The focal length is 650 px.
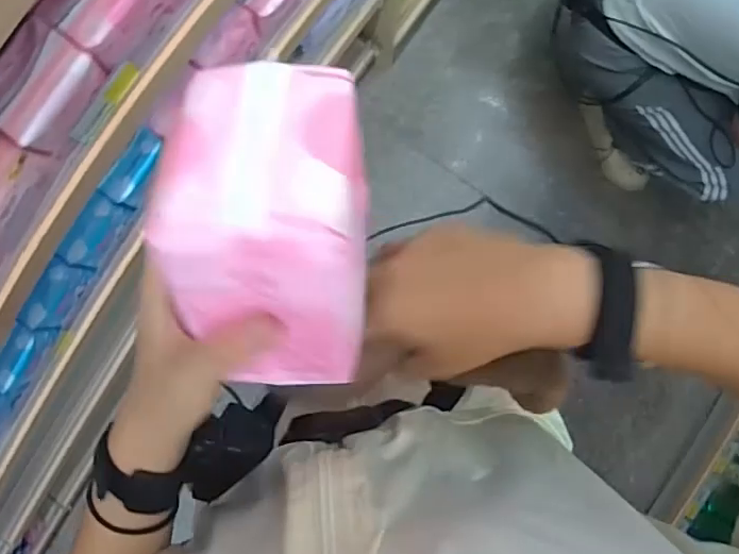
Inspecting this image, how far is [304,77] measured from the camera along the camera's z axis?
24.0 centimetres

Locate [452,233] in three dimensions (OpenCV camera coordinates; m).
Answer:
(0.046, -0.024, 0.354)

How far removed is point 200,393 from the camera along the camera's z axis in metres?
0.279

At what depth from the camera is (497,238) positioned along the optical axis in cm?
33.6

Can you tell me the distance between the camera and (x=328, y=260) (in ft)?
0.676

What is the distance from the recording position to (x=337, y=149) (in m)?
0.226

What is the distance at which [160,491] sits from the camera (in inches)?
13.08

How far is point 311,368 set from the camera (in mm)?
271

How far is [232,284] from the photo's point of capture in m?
0.219

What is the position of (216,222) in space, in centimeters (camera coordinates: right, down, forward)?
(-4.8, -1.7, 20.1)

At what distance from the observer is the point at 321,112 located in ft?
0.753

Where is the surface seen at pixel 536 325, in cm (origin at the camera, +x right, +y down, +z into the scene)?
(8.1, 2.4, 31.2)

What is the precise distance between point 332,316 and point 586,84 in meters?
1.260
